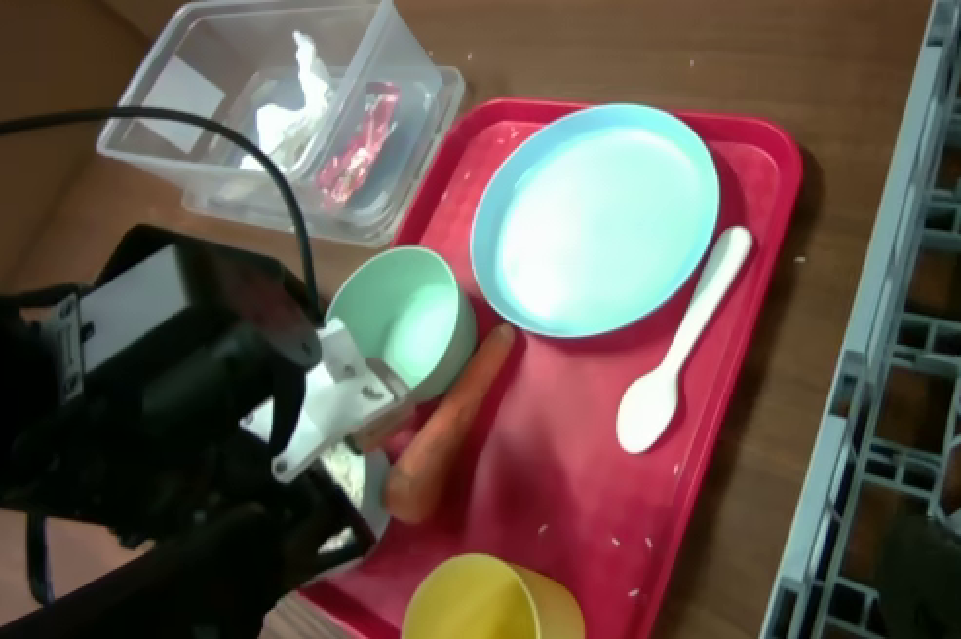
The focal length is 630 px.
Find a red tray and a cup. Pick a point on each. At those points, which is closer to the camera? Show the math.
Red tray: at (566, 505), depth ≈ 38.6 cm
Cup: at (492, 610), depth ≈ 34.1 cm
Comparison: 34.1 < 38.6
Closer: cup
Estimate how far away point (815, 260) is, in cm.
38.6
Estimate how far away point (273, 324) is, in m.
0.251
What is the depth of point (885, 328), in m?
0.294
